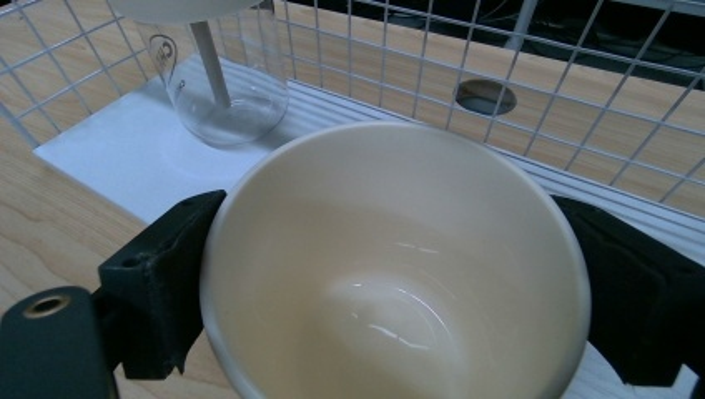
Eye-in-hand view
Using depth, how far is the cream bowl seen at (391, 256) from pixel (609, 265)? 6.3 centimeters.
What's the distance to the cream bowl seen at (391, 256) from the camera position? 12.1 centimeters.
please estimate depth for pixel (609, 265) 7.2 centimeters.
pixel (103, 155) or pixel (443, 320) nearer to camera Pixel (443, 320).
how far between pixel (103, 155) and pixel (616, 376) 29.6 centimeters.
